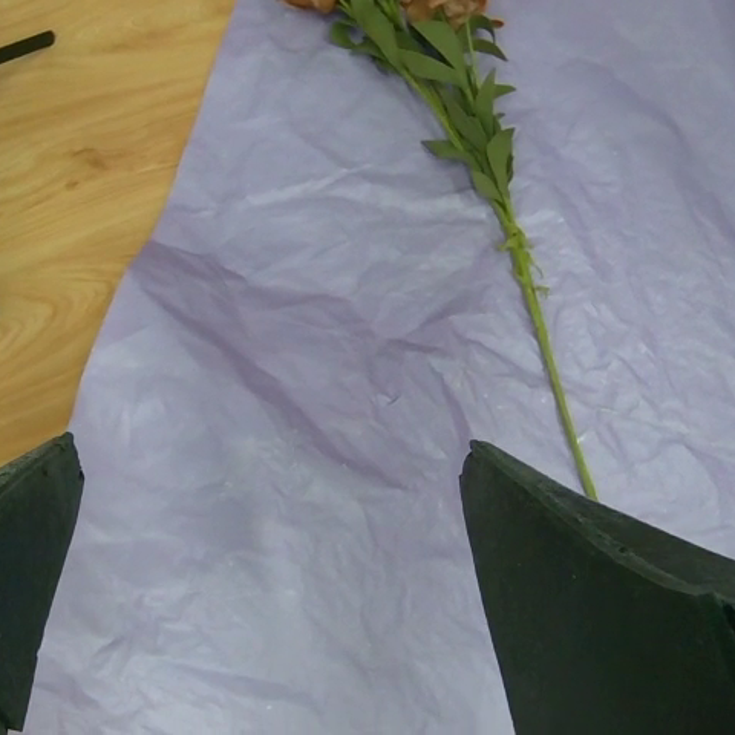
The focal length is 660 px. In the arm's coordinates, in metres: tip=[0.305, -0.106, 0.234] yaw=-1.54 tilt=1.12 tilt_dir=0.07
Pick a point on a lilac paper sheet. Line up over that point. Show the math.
Lilac paper sheet: pixel (316, 351)
Where the gripper would land: (301, 493)
Gap right in the picture: about 0.006 m
Gap up in the picture: about 0.078 m
Picture right, in the arm's axes = (cos(yaw), sin(yaw)) = (cos(-1.54), sin(-1.54)) = (0.031, -1.000)
Picture up, in the arm's axes = (-sin(yaw), cos(yaw)) = (1.000, 0.031)
Move = gap right * picture right + gap up * picture up = 0.006 * (0.031, -1.000) + 0.078 * (1.000, 0.031) = (0.078, -0.004) m
Goal = tip + move = (0.305, -0.106) + (0.078, -0.004) = (0.383, -0.110) m
Distance to move = sqrt(0.078^2 + (-0.004)^2) = 0.078 m
Already lined up (within 0.02 m)? 0.078 >= 0.02, so no
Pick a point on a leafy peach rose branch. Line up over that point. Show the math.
Leafy peach rose branch: pixel (424, 37)
Where the gripper would land: (301, 493)
Gap right in the picture: about 0.070 m
Gap up in the picture: about 0.253 m
Picture right, in the arm's axes = (cos(yaw), sin(yaw)) = (cos(-1.54), sin(-1.54)) = (0.031, -1.000)
Picture up, in the arm's axes = (-sin(yaw), cos(yaw)) = (1.000, 0.031)
Move = gap right * picture right + gap up * picture up = 0.070 * (0.031, -1.000) + 0.253 * (1.000, 0.031) = (0.255, -0.062) m
Goal = tip + move = (0.305, -0.106) + (0.255, -0.062) = (0.560, -0.168) m
Distance to move = sqrt(0.255^2 + (-0.062)^2) = 0.262 m
Already lined up (within 0.02 m)? 0.262 >= 0.02, so no
